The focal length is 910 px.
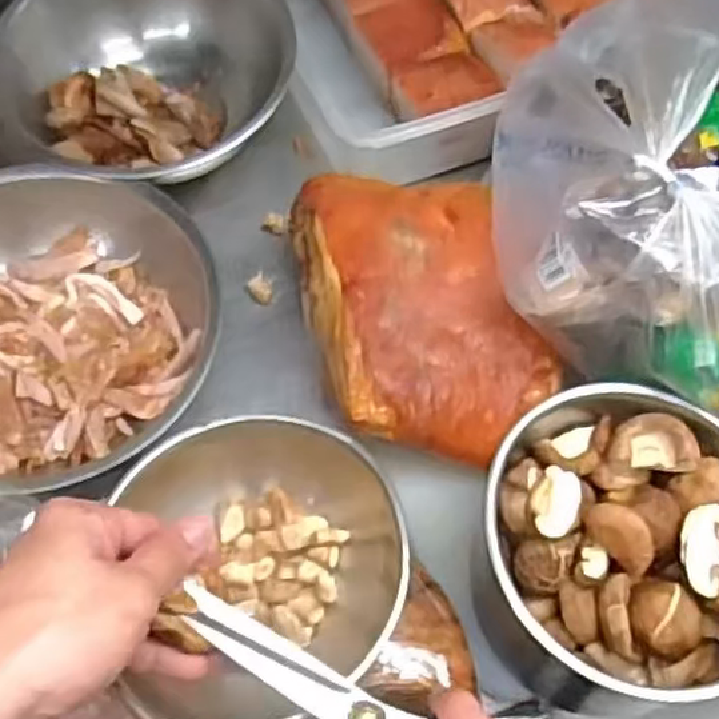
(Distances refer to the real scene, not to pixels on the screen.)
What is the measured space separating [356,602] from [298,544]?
0.157 feet

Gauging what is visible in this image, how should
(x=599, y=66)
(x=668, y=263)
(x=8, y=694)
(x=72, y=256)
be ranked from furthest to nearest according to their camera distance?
(x=72, y=256) > (x=599, y=66) > (x=668, y=263) > (x=8, y=694)

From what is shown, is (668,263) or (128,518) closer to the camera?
(128,518)

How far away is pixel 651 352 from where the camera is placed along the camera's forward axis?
0.54 metres

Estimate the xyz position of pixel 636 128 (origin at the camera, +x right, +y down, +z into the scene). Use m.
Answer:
(0.166, -0.138, 0.537)

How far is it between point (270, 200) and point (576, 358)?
31.1 centimetres

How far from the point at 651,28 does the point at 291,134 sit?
0.33 m

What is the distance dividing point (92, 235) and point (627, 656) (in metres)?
0.48

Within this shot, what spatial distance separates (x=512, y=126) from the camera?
0.65 metres

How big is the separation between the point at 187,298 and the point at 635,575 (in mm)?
399

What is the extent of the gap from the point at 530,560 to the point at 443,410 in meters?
0.12

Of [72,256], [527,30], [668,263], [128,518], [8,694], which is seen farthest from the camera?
[527,30]

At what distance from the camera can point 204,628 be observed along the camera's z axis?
441mm

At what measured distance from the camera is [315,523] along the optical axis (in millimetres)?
551

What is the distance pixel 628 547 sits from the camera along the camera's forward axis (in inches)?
20.56

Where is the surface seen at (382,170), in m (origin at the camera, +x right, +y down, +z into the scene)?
(0.018, -0.153, 0.730)

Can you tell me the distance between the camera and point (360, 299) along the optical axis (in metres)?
0.61

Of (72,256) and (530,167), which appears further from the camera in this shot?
(72,256)

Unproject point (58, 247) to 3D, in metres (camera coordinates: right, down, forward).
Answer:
(-0.233, -0.087, 0.708)

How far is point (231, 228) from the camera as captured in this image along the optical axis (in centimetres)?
74.6

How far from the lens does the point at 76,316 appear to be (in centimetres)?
66.9

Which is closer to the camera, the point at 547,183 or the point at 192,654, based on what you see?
the point at 192,654

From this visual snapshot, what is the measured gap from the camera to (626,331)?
54.1 cm
